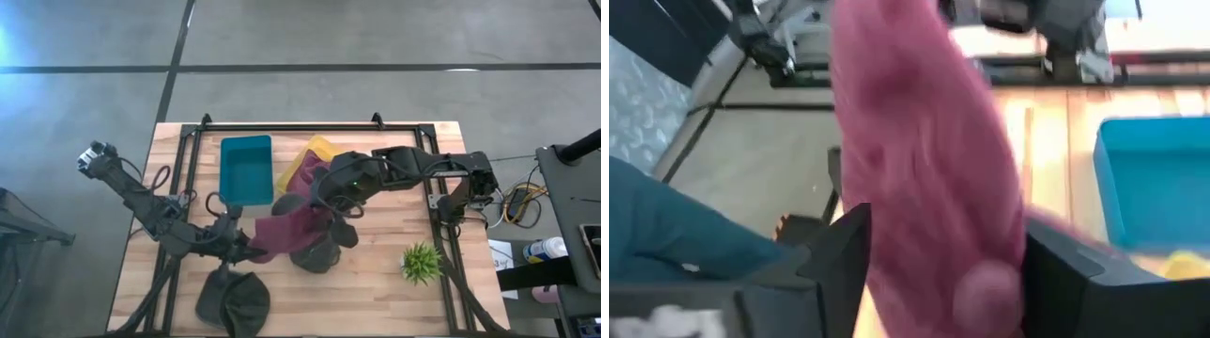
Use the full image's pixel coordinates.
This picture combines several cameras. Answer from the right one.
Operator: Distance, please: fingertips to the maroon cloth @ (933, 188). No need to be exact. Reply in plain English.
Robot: The distance separating the maroon cloth @ (933, 188) from the fingertips is 1in.
